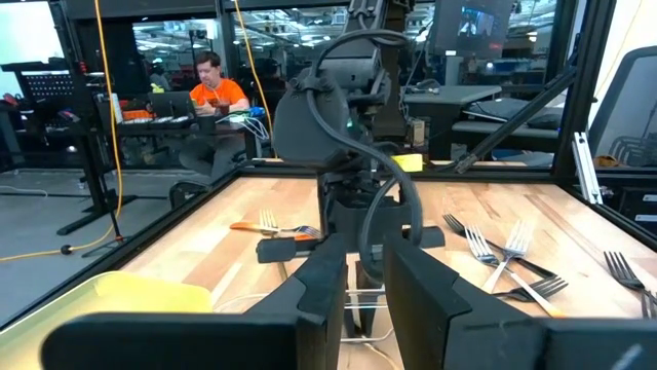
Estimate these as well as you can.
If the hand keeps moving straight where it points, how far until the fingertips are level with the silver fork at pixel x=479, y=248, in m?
About 0.305m along the axis.

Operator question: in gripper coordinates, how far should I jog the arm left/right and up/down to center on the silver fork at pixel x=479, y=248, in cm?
It's 19.3cm to the right and 17.7cm down.

